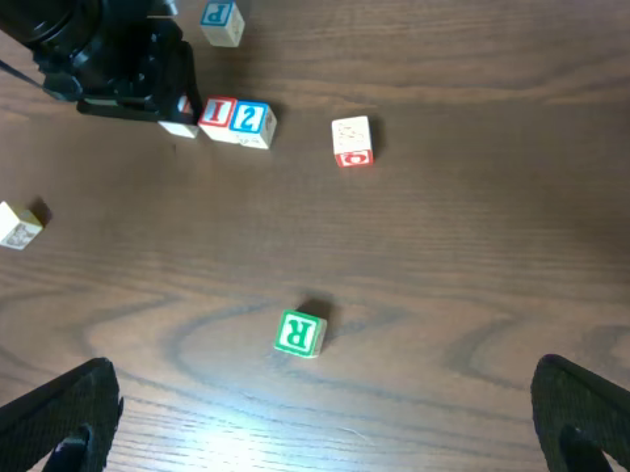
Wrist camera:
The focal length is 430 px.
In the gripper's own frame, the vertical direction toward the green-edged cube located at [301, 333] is down.
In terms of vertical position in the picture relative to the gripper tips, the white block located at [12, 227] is further up.
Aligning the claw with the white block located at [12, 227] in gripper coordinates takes 28.5 cm to the left and 8.5 cm down.
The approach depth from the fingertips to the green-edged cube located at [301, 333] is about 18.2 cm.
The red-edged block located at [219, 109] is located 32.7 cm from the end effector's fingertips.
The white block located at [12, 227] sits 41.0 cm from the gripper's fingertips.
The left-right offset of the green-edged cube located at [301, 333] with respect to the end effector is 1.4 cm to the left.
